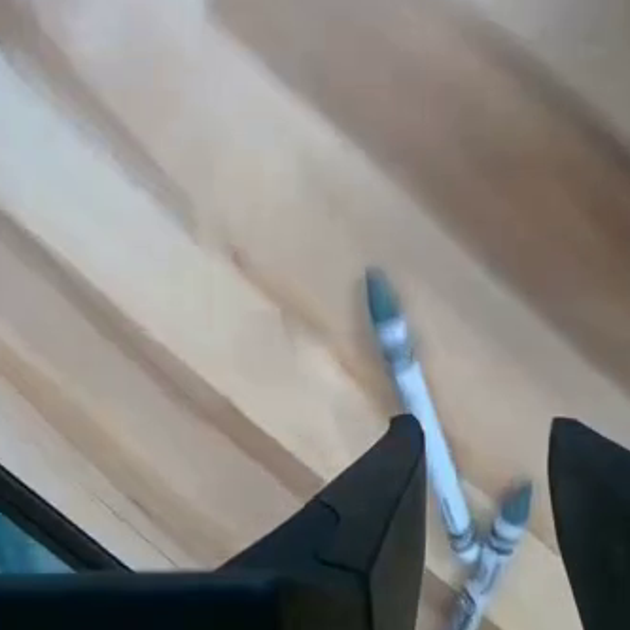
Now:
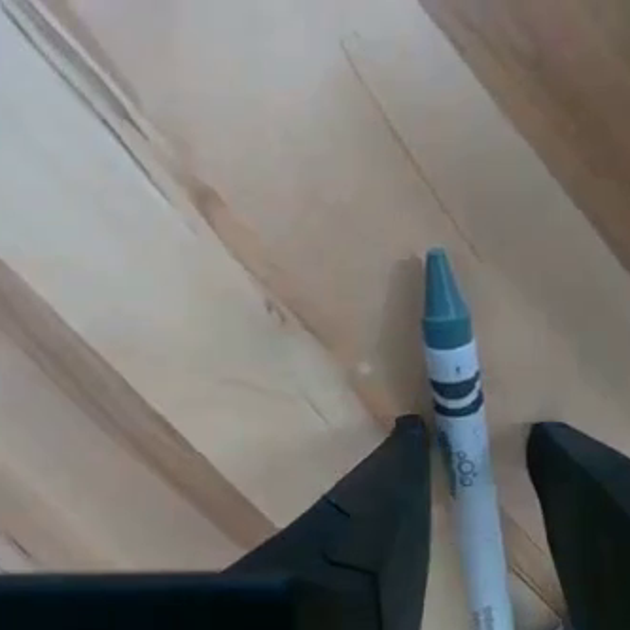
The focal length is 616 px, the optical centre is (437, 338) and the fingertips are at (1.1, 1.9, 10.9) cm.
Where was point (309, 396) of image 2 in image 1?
[317, 375]
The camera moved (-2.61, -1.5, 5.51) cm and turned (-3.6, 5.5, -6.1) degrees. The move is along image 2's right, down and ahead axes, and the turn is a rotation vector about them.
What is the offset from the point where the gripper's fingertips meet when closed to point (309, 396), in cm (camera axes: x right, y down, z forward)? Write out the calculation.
Match in image 1: (317, 375)
Lens distortion: small
Corrected for the turn = (317, 375) rotated by (3.6, -5.5, 6.1) degrees = (253, 320)
Shift in y = 320 − 396 = -76 px
Pixels from centre = 320 − 338 = -18 px
Depth = (focal length × move down − pixels from centre × move ahead) / shift = (616 × (-1.5) − (-18) × 5.51) / (-76) = (-924 − (-99.18)) / (-76) = -824.82 / (-76) = 10.9 cm
Right of the camera = (x − centre x) × depth / focal length = (309 − 437) × 10.9 / 616 = -2.3 cm
Down from the camera = (y − centre y) × depth / focal length = (396 − 338) × 10.9 / 616 = 1.0 cm
Offset = (right, down, depth) − fingertips = (-2.3, 1.0, 10.9) − (1.1, 1.9, 10.9) = (-3.4, -0.9, 0.0) cm
Would the fingertips close on that exact spot? maybe
